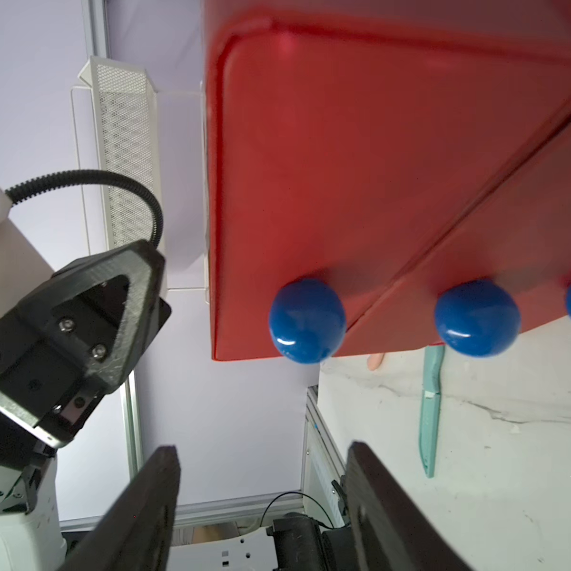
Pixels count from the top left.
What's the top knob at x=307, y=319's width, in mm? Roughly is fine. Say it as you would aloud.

twenty-nine millimetres

